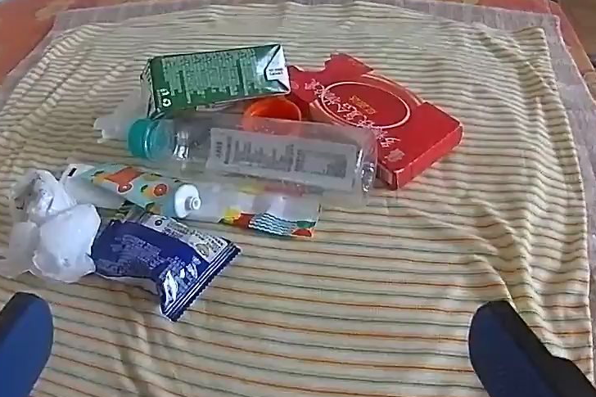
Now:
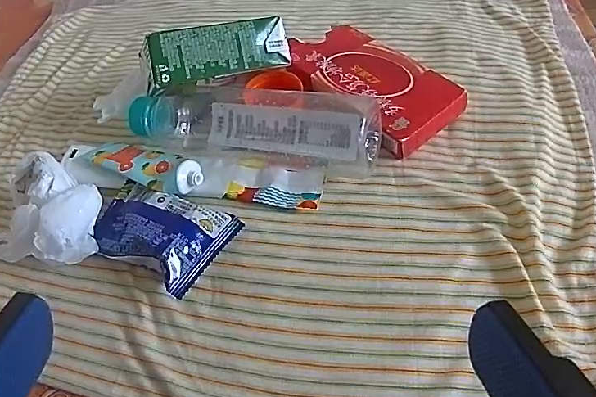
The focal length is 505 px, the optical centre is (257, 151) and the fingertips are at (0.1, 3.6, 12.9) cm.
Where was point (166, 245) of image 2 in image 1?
[163, 268]
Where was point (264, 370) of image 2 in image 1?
[256, 393]
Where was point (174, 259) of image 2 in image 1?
[171, 281]
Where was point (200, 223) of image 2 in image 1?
[197, 248]
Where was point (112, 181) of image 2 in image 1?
[110, 201]
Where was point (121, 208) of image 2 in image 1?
[119, 229]
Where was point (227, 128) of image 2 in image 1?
[225, 154]
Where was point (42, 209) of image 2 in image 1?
[41, 227]
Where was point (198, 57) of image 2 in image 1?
[199, 83]
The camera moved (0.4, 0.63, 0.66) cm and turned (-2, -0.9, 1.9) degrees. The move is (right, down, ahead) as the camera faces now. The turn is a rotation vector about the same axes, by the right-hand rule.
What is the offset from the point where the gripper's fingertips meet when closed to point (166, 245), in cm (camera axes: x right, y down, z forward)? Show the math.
In image 1: (163, 268)
Lens distortion: small
With the camera's turn undone = (163, 268) rotated by (2, 0.9, -1.9) degrees = (175, 252)
Parallax in x = 175 - 166 = 9 px, too small to triangulate
Estimated depth ≈ 29.5 cm
Right of the camera = (x - centre x) · depth / focal length = (166 - 257) · 29.5 / 505 = -5.3 cm
Down from the camera = (y - centre y) · depth / focal length = (245 - 151) · 29.5 / 505 = 5.5 cm
From the fingertips = (right, down, depth) - fingertips = (-5.3, 5.5, 29.5) - (0.1, 3.6, 12.9) = (-5.4, 1.9, 16.6) cm
Between the fingers? no
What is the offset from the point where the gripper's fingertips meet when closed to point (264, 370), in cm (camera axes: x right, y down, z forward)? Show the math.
In image 1: (256, 393)
Lens distortion: too large to triangulate
Estimated depth ≈ 25.7 cm
Right of the camera ≈ 0.4 cm
Down from the camera ≈ 12.0 cm
From the fingertips = (right, down, depth) - fingertips = (0.4, 12.0, 25.7) - (0.1, 3.6, 12.9) = (0.3, 8.4, 12.8) cm
Between the fingers? no
